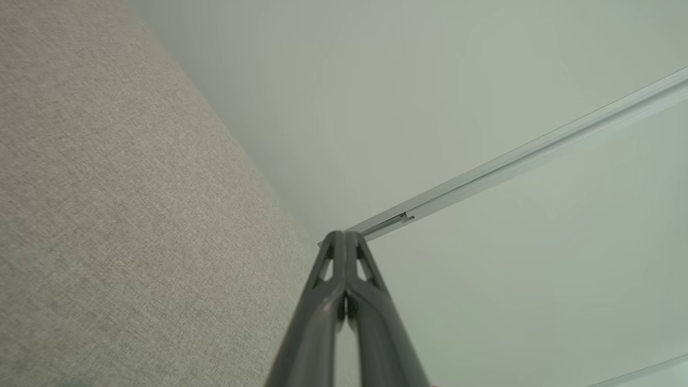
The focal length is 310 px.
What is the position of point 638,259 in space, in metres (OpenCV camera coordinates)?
(0.871, 0.194, 0.841)

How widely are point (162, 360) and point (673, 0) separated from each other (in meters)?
0.97

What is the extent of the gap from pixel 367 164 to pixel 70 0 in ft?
1.84

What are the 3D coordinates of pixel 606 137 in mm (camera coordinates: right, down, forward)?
(622, -133, 702)

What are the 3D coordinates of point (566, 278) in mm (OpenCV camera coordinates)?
(671, 253, 873)

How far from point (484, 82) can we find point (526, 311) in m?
0.73

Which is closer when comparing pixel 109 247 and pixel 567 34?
pixel 109 247

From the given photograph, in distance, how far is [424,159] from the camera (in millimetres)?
730

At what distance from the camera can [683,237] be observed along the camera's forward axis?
31.64 inches

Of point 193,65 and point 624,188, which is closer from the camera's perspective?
point 193,65

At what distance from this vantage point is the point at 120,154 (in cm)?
22.4

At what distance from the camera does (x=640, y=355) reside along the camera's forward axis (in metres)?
1.01

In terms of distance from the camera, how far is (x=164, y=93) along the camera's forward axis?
32.2 centimetres

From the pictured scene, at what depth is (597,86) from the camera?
0.65m

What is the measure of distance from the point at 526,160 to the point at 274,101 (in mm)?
602

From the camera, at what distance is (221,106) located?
685mm

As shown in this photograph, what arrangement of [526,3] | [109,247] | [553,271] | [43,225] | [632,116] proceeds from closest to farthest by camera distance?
1. [43,225]
2. [109,247]
3. [526,3]
4. [632,116]
5. [553,271]

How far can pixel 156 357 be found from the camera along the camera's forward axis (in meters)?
0.17

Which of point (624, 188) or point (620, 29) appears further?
point (624, 188)

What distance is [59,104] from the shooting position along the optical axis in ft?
0.66

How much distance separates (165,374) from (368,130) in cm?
60.7

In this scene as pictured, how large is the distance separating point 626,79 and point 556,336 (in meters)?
0.81

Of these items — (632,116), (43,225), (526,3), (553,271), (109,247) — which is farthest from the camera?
(553,271)
